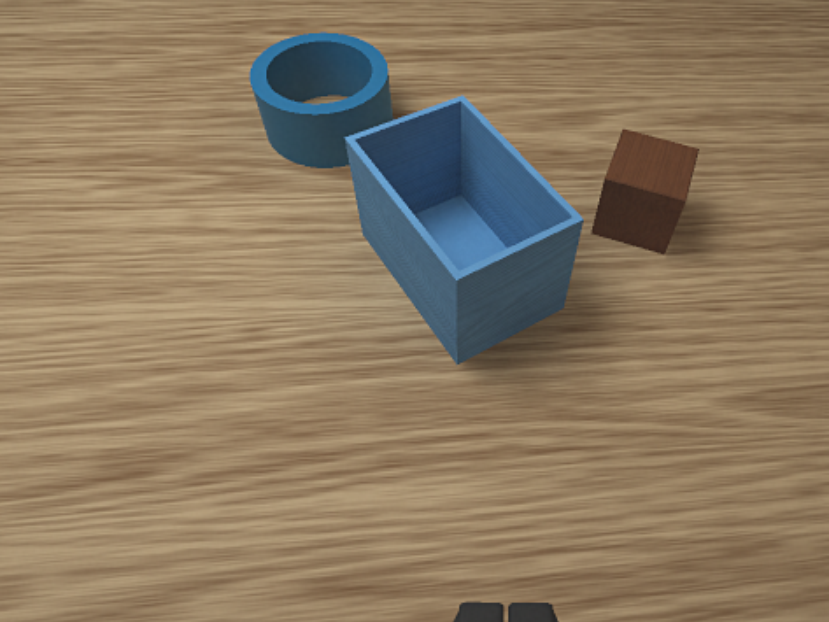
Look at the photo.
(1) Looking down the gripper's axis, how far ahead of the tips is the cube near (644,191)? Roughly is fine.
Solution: roughly 0.33 m
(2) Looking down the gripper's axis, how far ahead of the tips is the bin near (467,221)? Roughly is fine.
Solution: roughly 0.37 m
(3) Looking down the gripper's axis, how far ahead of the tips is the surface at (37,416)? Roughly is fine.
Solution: roughly 0.23 m
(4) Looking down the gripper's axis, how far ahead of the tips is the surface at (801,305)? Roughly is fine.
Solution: roughly 0.32 m
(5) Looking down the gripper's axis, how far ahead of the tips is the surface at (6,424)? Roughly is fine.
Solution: roughly 0.22 m
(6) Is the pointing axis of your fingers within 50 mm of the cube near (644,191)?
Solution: no
